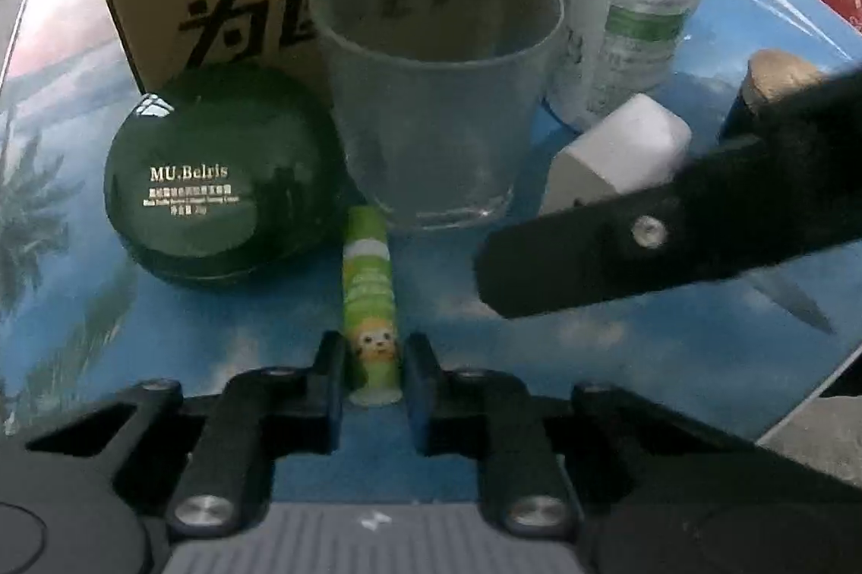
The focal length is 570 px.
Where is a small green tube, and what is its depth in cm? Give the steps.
Location: (370, 304)
Opposite edges: (342, 307), (395, 303)
Apparent size = √((395 − 342)² + (307 − 303)²) = 53 px
Physical size ≈ 1.4 cm
Depth = focal length × physical size / apparent size = 570 × 1.4 / 53 = 15.1 cm
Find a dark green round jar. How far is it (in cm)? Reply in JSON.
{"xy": [216, 190], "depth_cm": 15.6}
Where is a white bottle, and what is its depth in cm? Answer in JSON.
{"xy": [634, 0], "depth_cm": 17.1}
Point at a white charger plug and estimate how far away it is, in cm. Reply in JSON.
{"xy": [619, 152], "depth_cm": 16.3}
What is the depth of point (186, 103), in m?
0.168
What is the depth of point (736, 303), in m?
0.176
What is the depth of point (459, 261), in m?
0.193
